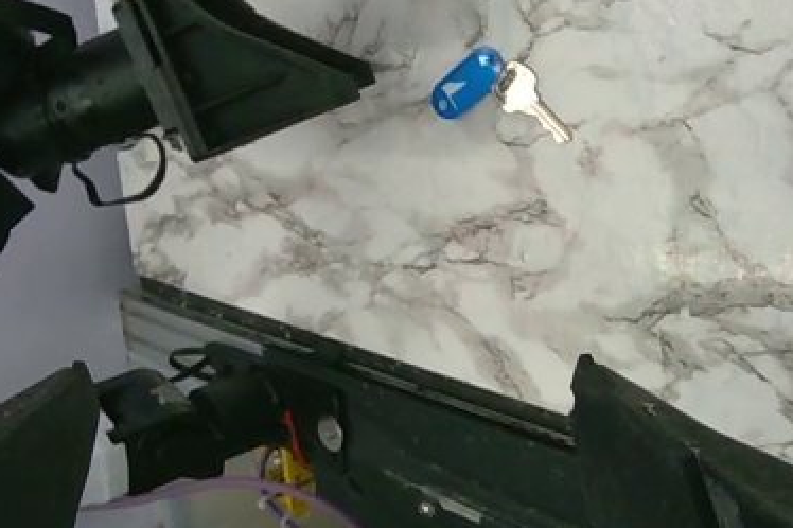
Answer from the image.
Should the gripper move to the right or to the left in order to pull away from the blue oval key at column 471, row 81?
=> left
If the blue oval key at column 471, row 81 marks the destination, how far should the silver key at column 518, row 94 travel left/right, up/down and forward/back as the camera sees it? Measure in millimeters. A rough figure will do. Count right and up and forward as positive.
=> [-23, 10, 13]
